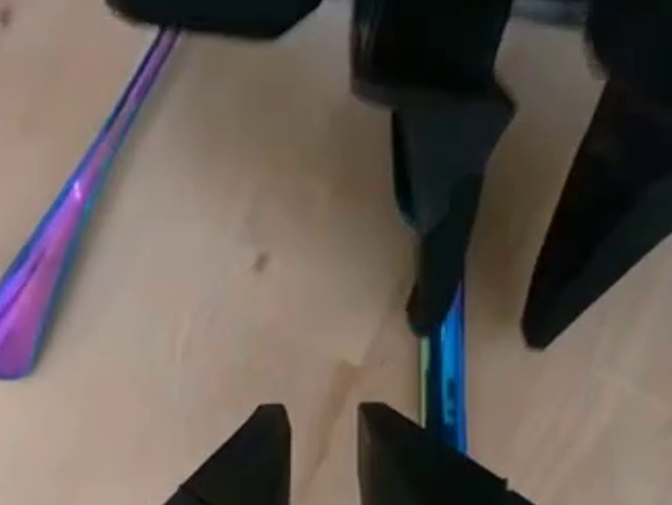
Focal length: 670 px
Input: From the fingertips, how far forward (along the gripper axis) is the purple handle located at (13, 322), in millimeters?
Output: 82
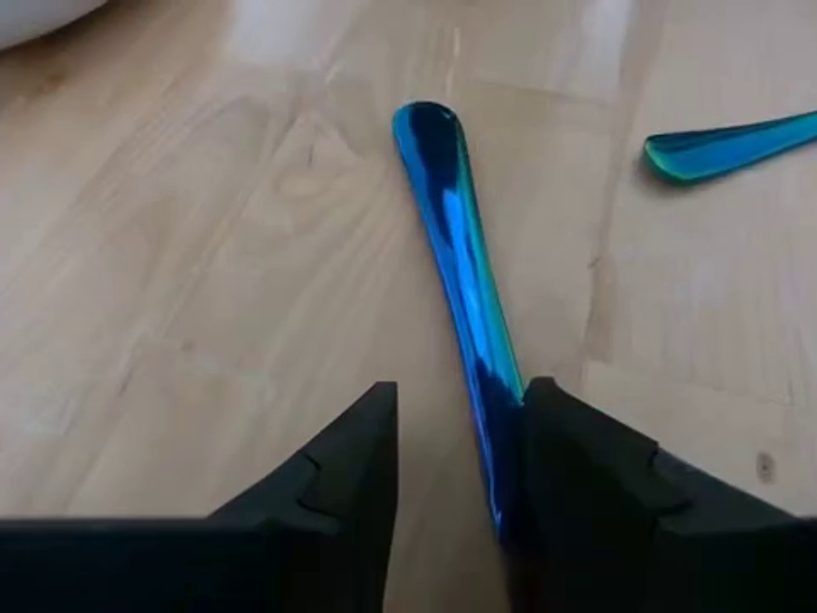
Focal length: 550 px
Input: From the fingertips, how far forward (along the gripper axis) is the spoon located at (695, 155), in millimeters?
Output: 44
